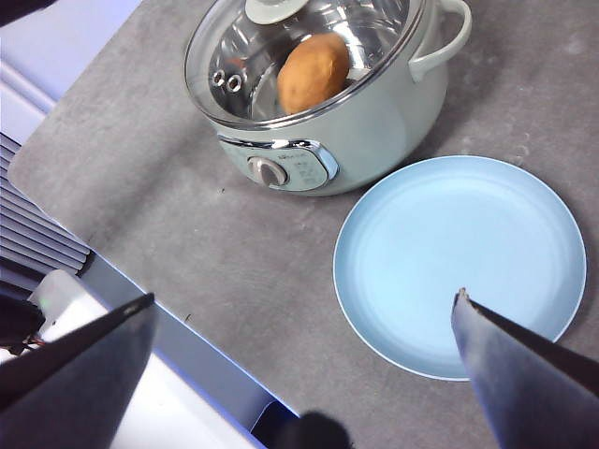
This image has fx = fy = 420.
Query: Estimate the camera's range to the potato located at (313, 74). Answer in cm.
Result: 40.5 cm
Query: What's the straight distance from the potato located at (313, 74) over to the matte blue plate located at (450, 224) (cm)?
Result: 19.2 cm
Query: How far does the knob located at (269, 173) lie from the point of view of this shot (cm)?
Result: 38.9 cm
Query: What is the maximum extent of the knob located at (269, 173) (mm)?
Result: 39 mm
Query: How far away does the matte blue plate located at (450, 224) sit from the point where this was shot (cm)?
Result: 38.7 cm
